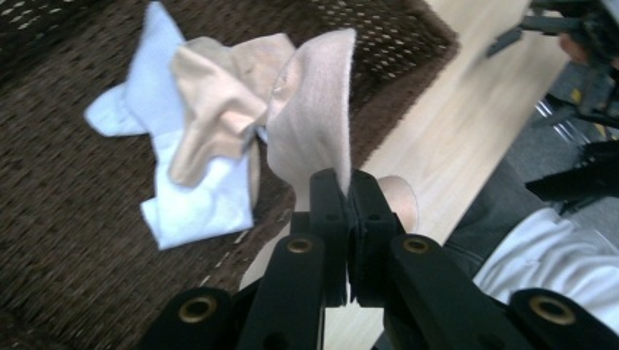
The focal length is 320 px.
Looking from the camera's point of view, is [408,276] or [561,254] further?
[561,254]

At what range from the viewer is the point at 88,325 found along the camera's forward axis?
0.262 m

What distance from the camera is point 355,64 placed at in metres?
0.345

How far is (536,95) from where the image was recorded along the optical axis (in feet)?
1.406

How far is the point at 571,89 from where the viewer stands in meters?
1.291

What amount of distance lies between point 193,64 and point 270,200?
0.140 metres

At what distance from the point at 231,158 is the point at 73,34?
173 millimetres

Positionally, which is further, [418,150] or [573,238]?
[573,238]

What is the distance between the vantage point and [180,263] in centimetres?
28.5

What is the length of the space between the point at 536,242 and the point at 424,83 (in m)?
0.360

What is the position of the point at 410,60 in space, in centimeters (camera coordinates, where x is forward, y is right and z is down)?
(29.0, 9.3, -10.5)

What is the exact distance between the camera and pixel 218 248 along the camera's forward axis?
0.294 m

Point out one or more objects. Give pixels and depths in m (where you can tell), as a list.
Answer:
- white sock (186, 203): 0.272 m
- beige sock (314, 124)

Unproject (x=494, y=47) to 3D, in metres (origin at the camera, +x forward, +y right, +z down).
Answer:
(0.350, 0.206, -0.143)

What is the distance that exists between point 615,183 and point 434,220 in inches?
14.60

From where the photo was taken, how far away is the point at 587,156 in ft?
4.116

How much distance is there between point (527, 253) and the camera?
43.7cm
